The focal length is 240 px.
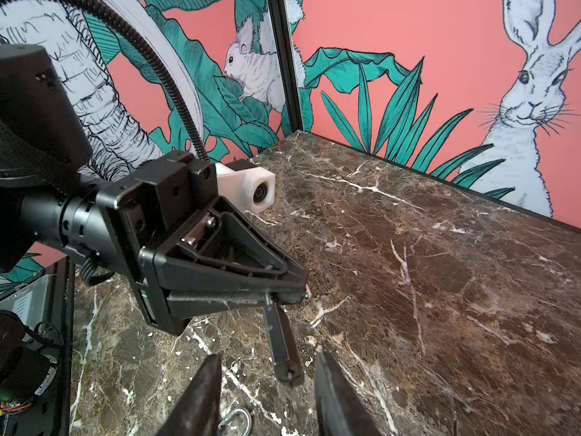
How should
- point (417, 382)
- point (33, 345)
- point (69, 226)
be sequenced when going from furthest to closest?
point (33, 345)
point (417, 382)
point (69, 226)

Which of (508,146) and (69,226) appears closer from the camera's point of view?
(69,226)

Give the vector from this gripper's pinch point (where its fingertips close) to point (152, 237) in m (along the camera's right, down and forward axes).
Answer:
(-0.066, -0.043, 0.035)

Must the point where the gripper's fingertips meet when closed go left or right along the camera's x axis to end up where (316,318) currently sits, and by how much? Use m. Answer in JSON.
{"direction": "right", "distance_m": 0.046}

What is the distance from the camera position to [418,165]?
0.56 meters

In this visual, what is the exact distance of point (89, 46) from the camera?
0.45 metres

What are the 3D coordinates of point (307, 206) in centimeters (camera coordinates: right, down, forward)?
(3.3, -2.1, 52.4)

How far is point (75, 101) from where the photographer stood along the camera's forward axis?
1.514 feet

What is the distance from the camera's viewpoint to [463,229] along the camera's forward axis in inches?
16.45

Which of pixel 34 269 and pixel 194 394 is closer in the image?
pixel 194 394

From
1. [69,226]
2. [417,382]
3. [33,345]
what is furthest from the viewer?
[33,345]

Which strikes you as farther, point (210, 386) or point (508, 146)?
point (508, 146)

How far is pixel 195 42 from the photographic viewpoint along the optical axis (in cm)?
56.0

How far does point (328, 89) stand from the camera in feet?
2.16

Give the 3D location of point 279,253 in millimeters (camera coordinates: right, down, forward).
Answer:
(-7, 21, 151)

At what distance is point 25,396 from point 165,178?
445 mm

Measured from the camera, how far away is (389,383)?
0.29 meters

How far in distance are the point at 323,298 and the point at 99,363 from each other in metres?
0.37

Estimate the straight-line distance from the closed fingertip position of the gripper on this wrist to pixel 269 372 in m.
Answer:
0.26

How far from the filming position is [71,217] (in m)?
0.14

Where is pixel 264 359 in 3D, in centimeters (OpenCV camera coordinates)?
(-3.6, 18.0, 32.2)

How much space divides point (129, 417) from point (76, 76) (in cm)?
57.2

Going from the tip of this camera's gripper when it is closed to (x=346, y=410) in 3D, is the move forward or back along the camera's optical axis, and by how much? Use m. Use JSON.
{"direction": "back", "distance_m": 0.029}

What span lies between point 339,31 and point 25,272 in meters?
0.89

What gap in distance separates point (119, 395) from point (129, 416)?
1.44 inches

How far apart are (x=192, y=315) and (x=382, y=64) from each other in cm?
56.5

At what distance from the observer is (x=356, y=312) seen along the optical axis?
349mm
